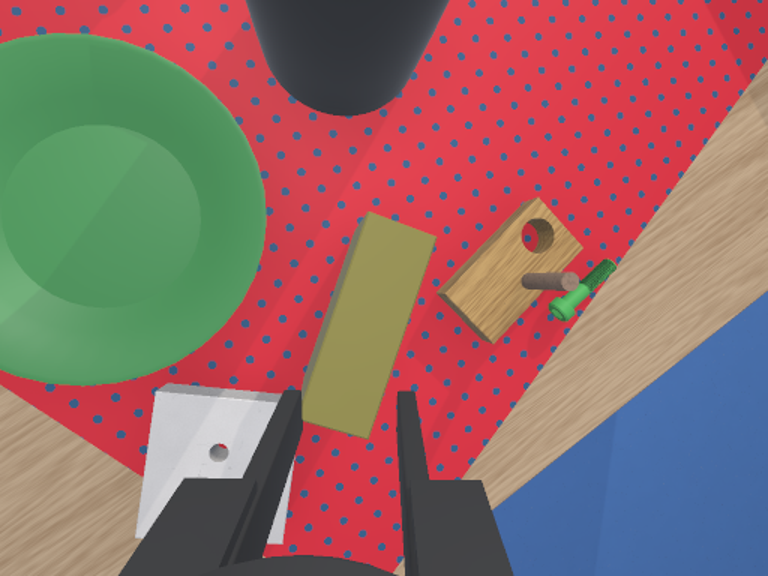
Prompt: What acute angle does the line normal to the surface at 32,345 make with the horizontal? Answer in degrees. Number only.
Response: 62

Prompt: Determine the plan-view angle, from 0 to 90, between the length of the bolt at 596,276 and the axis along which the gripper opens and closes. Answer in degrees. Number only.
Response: 41

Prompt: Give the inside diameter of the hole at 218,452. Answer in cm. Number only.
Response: 1

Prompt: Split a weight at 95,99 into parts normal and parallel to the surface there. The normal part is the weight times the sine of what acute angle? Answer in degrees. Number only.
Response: 65

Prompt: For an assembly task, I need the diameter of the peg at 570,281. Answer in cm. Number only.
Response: 1

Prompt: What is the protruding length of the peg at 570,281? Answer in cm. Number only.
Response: 4

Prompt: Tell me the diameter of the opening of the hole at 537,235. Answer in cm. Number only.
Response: 2

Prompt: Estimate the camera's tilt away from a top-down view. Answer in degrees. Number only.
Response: 9

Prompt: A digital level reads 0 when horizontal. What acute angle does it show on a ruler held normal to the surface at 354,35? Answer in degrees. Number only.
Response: 1

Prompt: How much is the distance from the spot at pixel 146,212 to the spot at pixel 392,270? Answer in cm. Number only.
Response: 15

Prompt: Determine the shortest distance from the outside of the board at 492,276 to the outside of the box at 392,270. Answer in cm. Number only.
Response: 3

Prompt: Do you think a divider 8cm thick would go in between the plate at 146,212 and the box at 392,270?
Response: no

